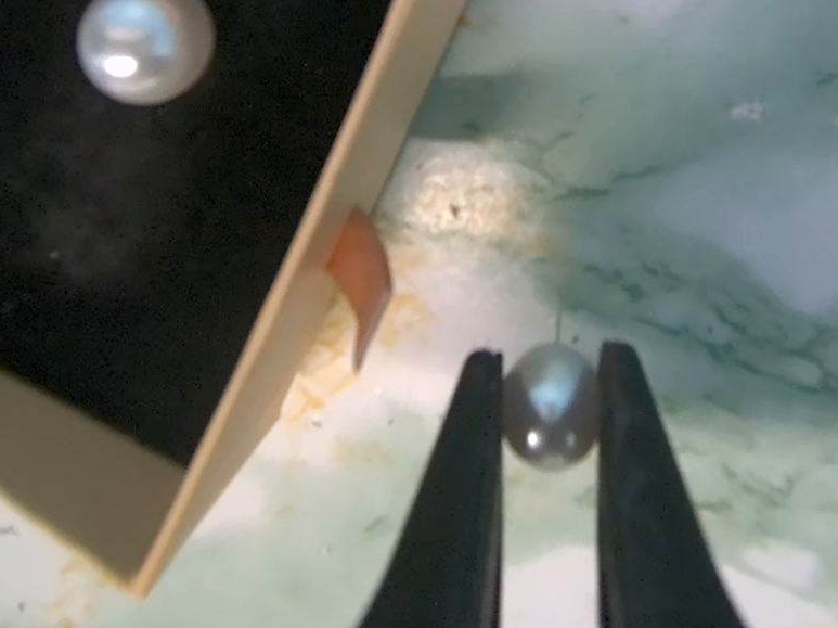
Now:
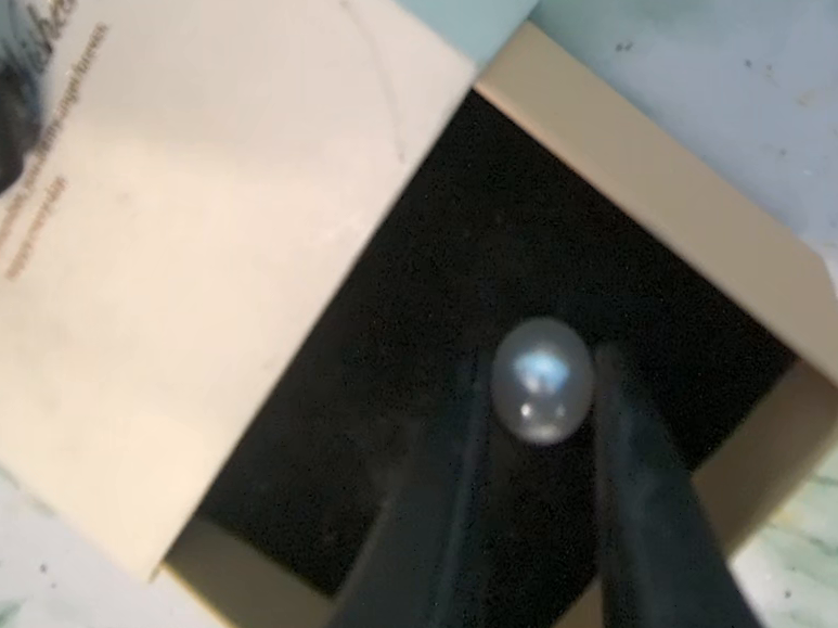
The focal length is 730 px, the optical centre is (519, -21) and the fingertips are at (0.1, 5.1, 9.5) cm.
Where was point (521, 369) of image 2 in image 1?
[108, 18]
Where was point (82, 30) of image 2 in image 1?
out of view
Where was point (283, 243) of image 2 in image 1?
out of view
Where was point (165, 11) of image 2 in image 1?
out of view
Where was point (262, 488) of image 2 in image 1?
out of view
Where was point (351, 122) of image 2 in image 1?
out of view
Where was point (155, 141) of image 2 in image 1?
out of view
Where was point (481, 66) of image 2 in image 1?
out of view
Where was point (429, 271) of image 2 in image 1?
out of view
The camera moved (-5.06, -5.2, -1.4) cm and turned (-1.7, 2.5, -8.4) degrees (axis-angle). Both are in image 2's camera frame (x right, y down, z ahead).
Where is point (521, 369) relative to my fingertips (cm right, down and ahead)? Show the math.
In image 1: (108, 18)
Lens distortion: small
Corrected for the turn = (108, 18) rotated by (1.7, -2.5, 8.4) degrees = (65, -67)
Disparity in x = 65 - 521 = -456 px
Pixels from centre = 65 - 519 = -454 px
Depth = (focal length × move right - pixels from centre × move ahead) / disparity = (730 × (-5.06) - (-454) × (-1.4)) / (-456) = (-3693.8 - 635.6) / (-456) = -4329.4 / (-456) = 9.5 cm
Right of the camera ≈ 0.0 cm
Down from the camera ≈ 4.8 cm
Offset = (right, down, depth) - fingertips = (0.0, 4.8, 9.5) - (0.1, 5.1, 9.5) = (-0.1, -0.3, 0.0) cm
Would closing now pinch that exact spot? yes
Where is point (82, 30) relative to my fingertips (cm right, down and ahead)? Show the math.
In image 1: out of view, so can't triangulate
Estimated depth ≈ 9.3 cm
Right of the camera = (x - centre x) × depth / focal length = (82 - 519) × 9.3 / 730 = -5.6 cm
Down from the camera = (y - centre y) × depth / focal length = (30 - (-21)) × 9.3 / 730 = 0.6 cm
Offset = (right, down, depth) - fingertips = (-5.6, 0.6, 9.3) - (0.1, 5.1, 9.5) = (-5.7, -4.5, -0.2) cm
Would closing now pinch that exact spot? no
